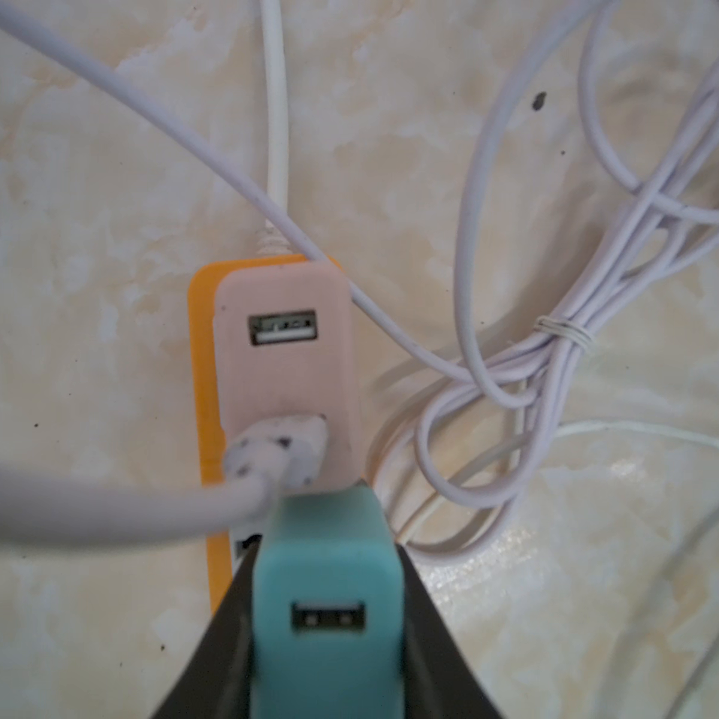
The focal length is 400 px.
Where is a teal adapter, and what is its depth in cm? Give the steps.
Location: (328, 567)
Edge pixels: (253, 600), (404, 600)
Apparent size = 404 − 253 = 151 px
Real size ≈ 2.4 cm
Distance = focal length × real size / apparent size = 400 × 2.4 / 151 = 6.4 cm
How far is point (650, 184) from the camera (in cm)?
12.2
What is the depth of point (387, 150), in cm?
14.7
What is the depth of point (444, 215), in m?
0.146
